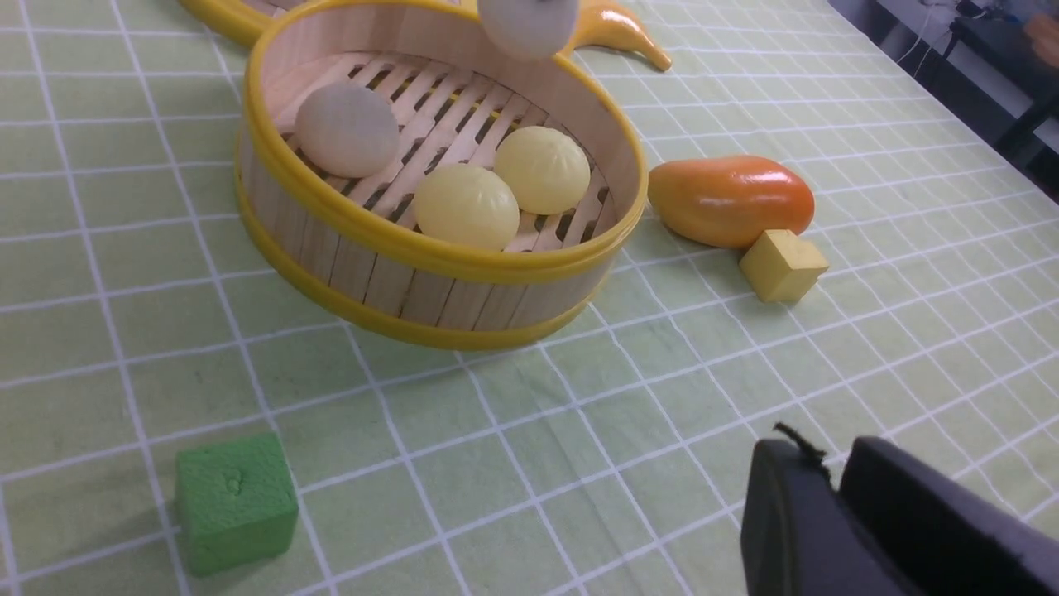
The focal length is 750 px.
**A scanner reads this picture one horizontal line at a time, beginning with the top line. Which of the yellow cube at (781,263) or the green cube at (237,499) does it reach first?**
The yellow cube.

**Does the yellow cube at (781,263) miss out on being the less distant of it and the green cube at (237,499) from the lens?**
Yes.

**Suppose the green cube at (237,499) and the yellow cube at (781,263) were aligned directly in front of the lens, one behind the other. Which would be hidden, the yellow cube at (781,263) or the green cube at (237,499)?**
The yellow cube.

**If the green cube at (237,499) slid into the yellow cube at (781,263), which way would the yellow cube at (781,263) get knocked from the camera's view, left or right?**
Right.

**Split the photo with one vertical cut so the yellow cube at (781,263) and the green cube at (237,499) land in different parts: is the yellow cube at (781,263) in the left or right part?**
Right.

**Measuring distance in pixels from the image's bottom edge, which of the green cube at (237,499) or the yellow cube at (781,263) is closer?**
The green cube.

